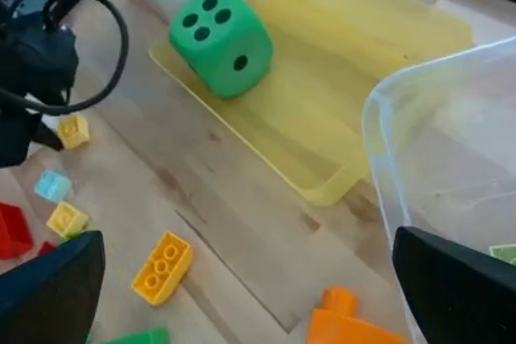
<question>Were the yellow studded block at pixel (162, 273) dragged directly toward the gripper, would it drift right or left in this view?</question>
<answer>Right.</answer>
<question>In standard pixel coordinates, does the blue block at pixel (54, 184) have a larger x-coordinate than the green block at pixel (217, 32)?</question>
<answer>No.</answer>
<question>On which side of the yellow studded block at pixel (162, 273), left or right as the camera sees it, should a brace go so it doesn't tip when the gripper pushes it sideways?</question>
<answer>Left.</answer>
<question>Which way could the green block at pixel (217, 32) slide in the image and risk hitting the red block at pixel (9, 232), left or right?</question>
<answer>Left.</answer>
